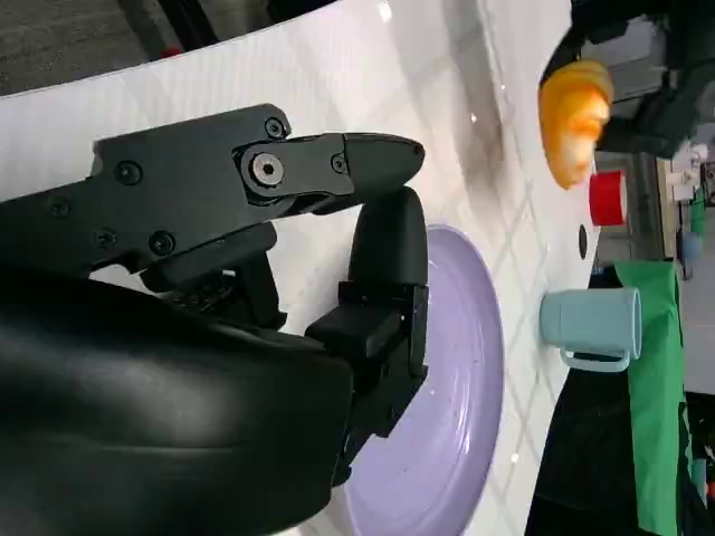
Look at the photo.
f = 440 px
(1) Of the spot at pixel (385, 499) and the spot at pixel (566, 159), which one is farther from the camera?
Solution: The spot at pixel (566, 159)
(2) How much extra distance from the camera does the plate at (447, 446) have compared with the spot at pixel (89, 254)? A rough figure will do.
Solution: 262 mm
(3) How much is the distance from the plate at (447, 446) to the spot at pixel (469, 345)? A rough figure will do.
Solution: 81 mm
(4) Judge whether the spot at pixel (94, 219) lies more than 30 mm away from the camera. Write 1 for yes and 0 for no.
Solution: 1
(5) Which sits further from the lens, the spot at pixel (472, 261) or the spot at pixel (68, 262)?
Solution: The spot at pixel (472, 261)
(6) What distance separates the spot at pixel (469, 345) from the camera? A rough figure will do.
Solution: 361 mm
